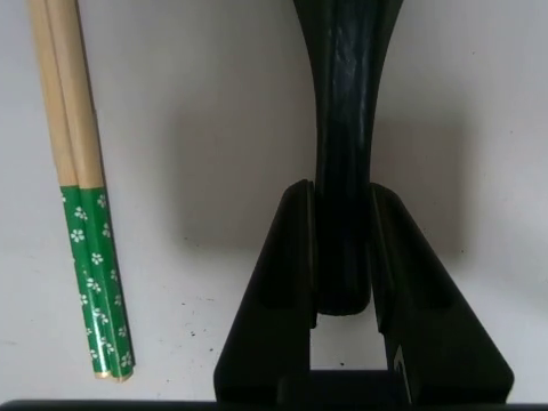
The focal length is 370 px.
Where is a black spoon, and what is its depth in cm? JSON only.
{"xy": [341, 148], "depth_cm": 10.4}
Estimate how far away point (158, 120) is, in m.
0.121
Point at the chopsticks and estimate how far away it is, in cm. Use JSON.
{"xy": [79, 195], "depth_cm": 12.4}
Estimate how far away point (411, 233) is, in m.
0.096
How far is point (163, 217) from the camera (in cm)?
12.8
